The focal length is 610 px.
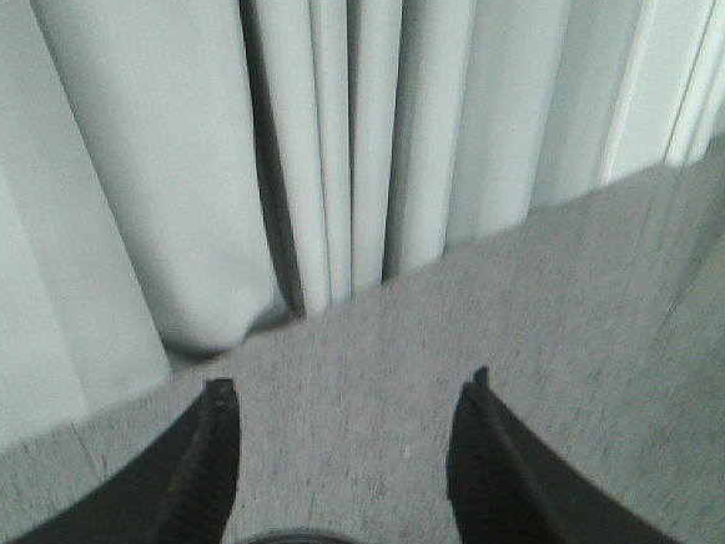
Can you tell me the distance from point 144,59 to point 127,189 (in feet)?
0.249

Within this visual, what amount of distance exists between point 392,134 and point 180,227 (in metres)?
0.179

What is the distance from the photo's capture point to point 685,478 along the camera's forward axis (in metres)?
0.345

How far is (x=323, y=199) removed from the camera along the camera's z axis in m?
0.439

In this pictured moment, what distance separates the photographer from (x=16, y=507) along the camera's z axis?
314mm

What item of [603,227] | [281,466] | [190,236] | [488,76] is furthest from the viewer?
[603,227]

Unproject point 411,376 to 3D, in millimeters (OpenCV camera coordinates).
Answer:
(32, 68, 404)

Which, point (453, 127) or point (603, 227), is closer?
point (453, 127)

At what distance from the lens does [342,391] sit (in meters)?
0.391

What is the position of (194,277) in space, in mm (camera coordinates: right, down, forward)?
(-116, 4, 420)

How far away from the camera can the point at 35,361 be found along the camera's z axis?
326mm

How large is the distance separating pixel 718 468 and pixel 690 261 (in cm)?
23.2

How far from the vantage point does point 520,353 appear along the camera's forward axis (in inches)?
16.79

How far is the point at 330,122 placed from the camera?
40.8 centimetres

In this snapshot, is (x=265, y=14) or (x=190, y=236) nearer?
(x=265, y=14)

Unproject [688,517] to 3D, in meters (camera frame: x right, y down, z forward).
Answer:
(0.166, 0.125, 0.326)

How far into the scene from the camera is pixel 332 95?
0.400 meters

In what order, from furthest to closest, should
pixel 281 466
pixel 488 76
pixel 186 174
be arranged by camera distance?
pixel 488 76 > pixel 186 174 > pixel 281 466

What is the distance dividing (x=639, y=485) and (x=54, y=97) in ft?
1.161

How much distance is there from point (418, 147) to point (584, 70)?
0.198 metres

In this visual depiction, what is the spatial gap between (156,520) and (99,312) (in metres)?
0.296

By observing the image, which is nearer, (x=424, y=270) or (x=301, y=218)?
(x=301, y=218)

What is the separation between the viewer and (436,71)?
1.495 ft
